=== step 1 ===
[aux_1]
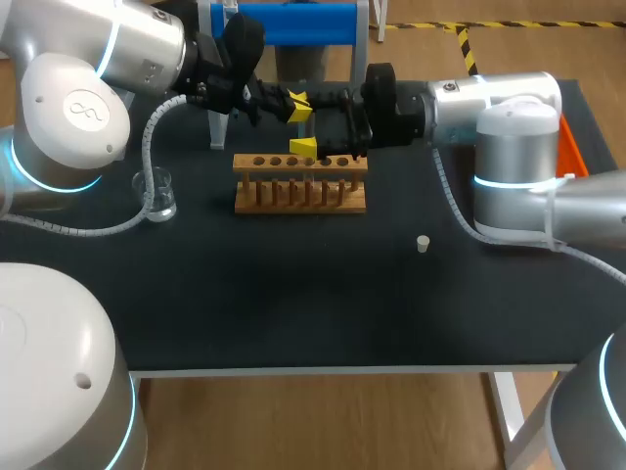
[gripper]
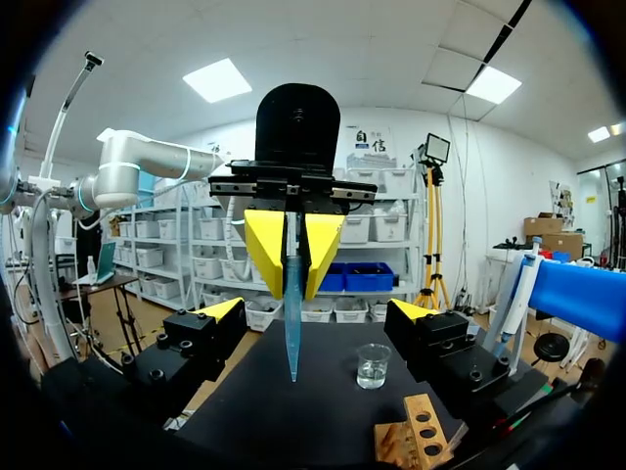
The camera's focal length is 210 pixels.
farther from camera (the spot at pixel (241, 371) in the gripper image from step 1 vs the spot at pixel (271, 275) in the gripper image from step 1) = spot at pixel (241, 371) in the gripper image from step 1
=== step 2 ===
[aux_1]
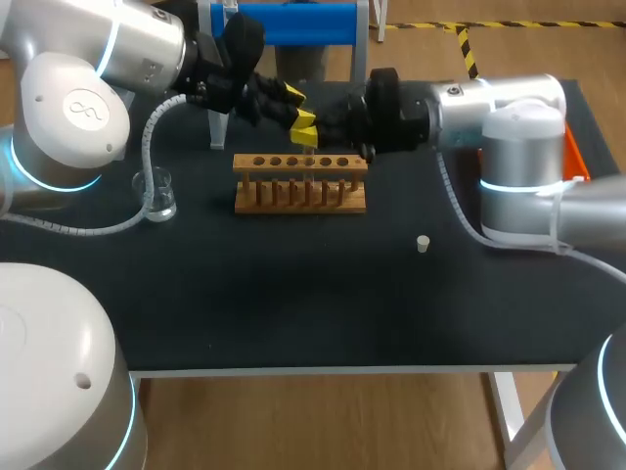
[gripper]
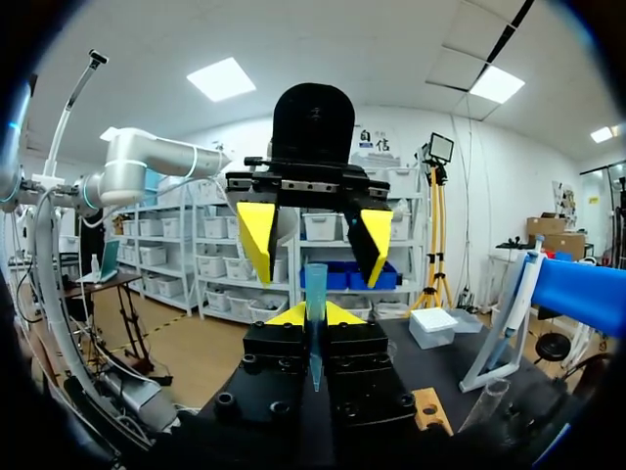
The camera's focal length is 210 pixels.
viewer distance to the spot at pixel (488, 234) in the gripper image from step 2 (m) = 2.02
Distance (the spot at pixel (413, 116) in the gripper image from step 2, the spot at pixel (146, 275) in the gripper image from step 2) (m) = 4.42
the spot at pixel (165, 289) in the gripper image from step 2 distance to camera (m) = 2.15
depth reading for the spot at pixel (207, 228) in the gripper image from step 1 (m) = 2.01
